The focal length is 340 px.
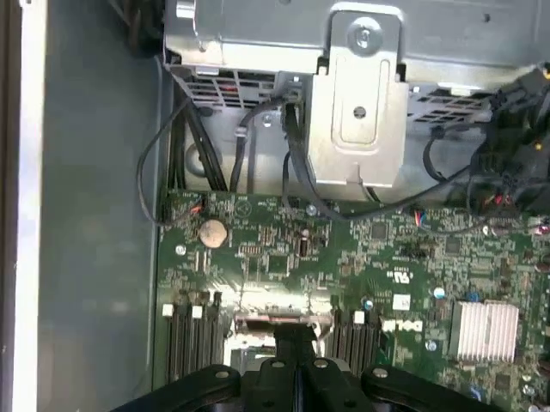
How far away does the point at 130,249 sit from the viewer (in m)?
0.204

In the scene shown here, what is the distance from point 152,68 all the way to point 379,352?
10.03 inches

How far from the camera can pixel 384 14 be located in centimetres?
16.6

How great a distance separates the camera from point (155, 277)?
0.253 m

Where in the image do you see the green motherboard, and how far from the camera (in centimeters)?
(361,267), 25.7 centimeters

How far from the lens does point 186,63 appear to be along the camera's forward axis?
169 millimetres

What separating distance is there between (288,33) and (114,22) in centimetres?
8.4

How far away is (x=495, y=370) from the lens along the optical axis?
0.266 meters

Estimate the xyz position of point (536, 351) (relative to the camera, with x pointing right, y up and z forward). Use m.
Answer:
(0.207, -0.112, 0.266)

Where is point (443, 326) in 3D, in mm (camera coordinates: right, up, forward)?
(131, -91, 263)

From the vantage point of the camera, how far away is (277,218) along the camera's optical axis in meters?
0.253

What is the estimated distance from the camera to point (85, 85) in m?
0.140

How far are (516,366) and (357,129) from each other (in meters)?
0.243

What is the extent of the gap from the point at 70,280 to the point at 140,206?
8.4 cm

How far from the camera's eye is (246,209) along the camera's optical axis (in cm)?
25.2

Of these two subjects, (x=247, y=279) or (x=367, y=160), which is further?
(x=247, y=279)

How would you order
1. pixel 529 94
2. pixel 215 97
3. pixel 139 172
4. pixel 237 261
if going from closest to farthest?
1. pixel 529 94
2. pixel 139 172
3. pixel 215 97
4. pixel 237 261

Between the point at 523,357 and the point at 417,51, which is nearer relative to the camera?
the point at 417,51
